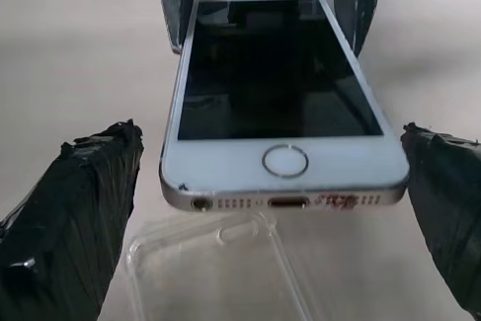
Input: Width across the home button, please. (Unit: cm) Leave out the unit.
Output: 1.1
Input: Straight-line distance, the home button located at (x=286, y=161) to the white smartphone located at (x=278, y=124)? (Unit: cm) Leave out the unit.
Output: 1.4
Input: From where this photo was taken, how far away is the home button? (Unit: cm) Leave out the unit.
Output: 9.6
